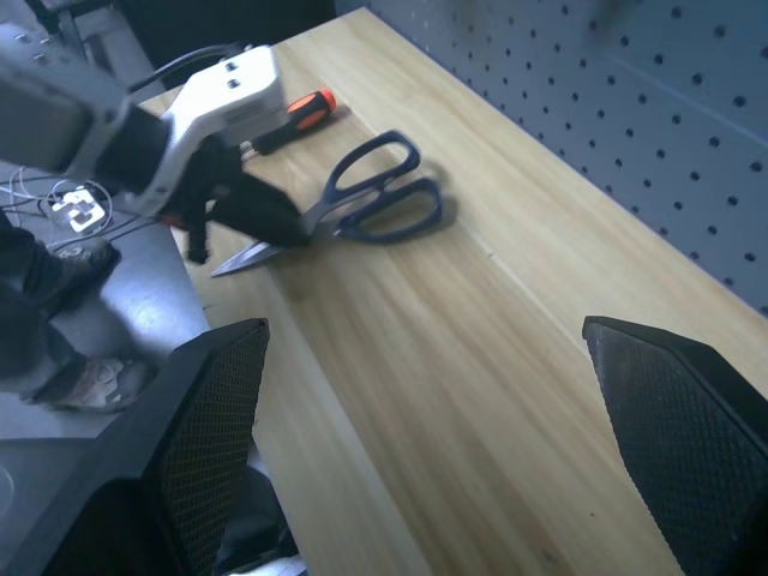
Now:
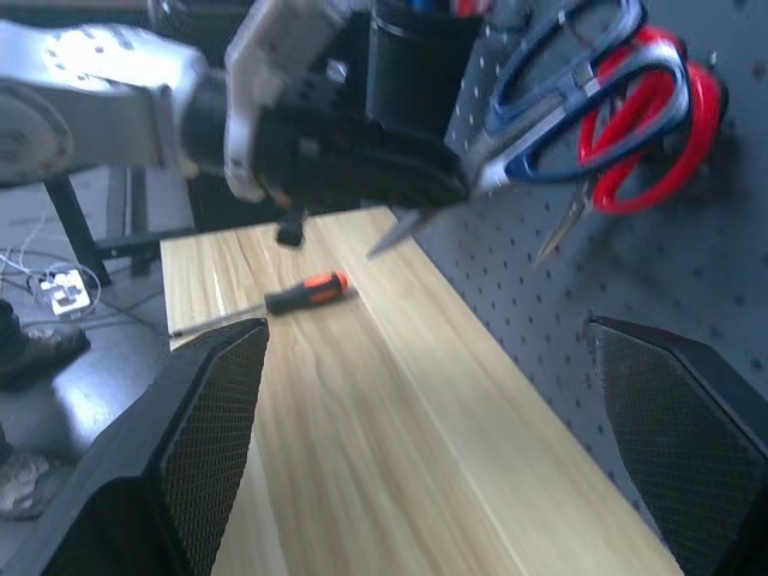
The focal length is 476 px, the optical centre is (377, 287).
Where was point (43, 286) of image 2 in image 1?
[55, 208]
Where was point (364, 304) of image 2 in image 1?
[360, 121]
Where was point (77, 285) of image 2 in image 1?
[86, 199]
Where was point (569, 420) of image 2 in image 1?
[610, 186]
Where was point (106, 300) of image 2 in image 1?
[119, 208]
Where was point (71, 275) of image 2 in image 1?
[78, 191]
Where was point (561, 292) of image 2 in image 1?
[583, 27]
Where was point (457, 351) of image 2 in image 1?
[473, 144]
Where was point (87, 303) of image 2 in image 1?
[102, 215]
